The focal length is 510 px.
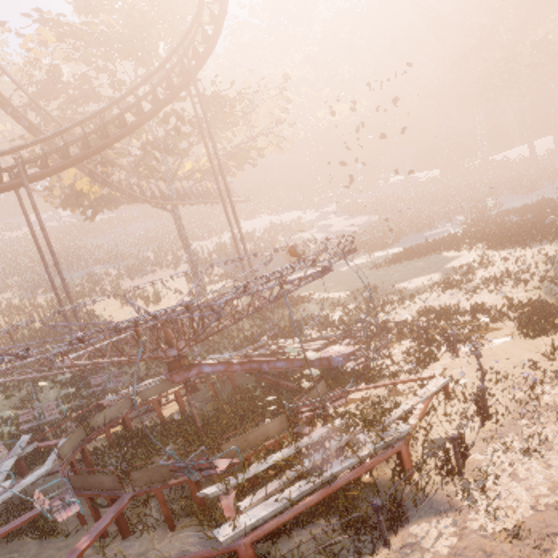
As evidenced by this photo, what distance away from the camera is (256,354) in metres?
17.2

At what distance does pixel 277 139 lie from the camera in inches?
1383

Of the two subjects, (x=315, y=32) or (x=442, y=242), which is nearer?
(x=442, y=242)

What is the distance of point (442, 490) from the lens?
780cm

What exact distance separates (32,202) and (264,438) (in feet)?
46.6

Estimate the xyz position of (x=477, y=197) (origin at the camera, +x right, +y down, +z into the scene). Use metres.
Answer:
(20.66, -8.26, 52.60)

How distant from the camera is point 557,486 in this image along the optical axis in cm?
710

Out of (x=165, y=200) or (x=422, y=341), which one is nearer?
(x=422, y=341)

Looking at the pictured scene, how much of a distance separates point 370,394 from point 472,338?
399 cm

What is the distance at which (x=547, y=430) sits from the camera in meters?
8.60

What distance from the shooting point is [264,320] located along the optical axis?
23085mm

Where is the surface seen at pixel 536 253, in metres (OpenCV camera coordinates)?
(10.82, -1.02, 20.88)

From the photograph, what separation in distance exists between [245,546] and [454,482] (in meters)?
3.51

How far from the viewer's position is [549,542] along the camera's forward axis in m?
6.08

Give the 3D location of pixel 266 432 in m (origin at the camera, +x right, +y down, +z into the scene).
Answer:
(-0.23, 3.12, 10.10)

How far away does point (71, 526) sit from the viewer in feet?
38.4

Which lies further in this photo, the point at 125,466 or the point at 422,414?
the point at 125,466

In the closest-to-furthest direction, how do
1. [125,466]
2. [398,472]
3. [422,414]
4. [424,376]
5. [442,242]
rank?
1. [398,472]
2. [422,414]
3. [424,376]
4. [125,466]
5. [442,242]

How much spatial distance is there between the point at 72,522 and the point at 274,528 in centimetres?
697

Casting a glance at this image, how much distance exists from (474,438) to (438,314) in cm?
1021

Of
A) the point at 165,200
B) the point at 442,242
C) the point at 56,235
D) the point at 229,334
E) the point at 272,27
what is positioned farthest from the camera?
the point at 56,235

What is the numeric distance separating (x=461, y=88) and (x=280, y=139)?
35549 millimetres

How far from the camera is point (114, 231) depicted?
7346 cm
